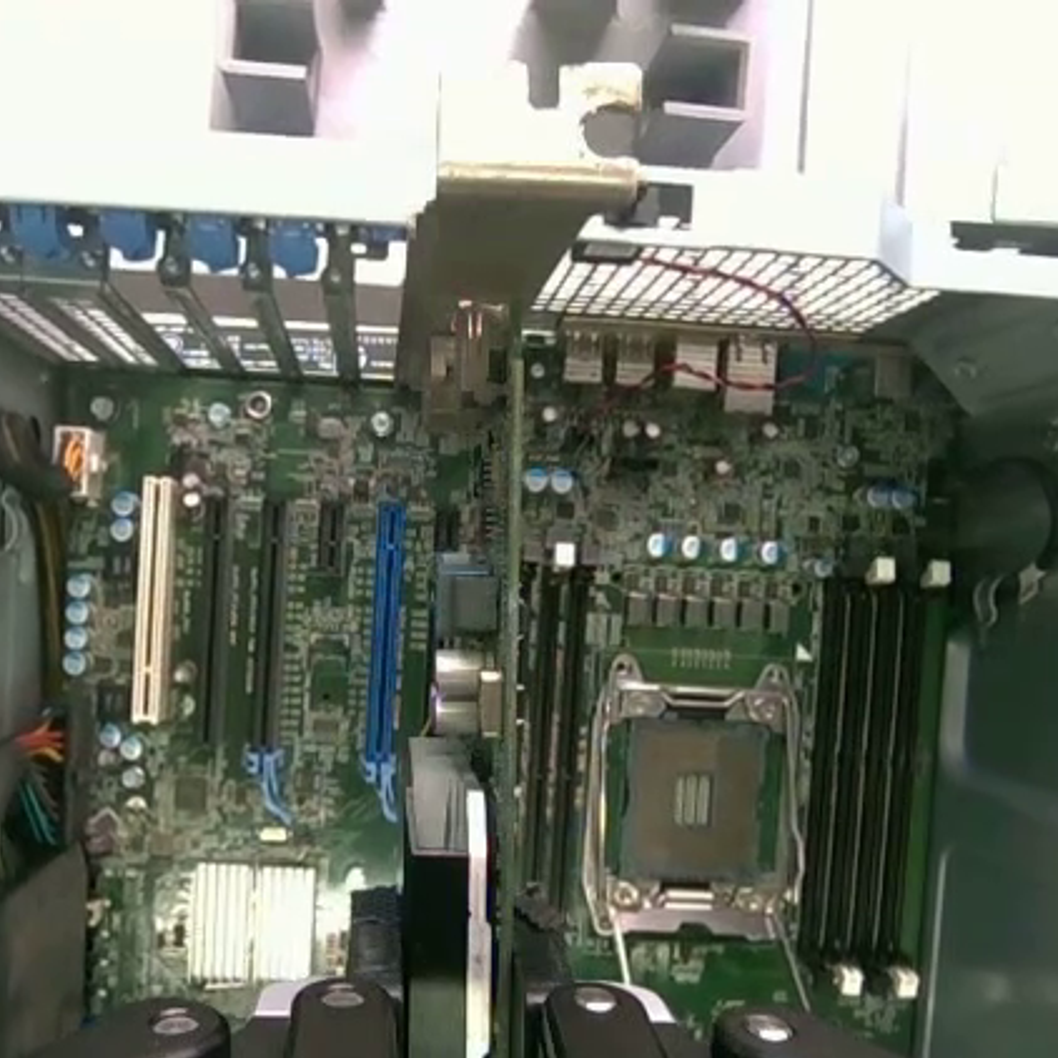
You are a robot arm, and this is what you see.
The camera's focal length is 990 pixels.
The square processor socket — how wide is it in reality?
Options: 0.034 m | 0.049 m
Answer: 0.049 m
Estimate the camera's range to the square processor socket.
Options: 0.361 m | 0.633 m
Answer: 0.361 m
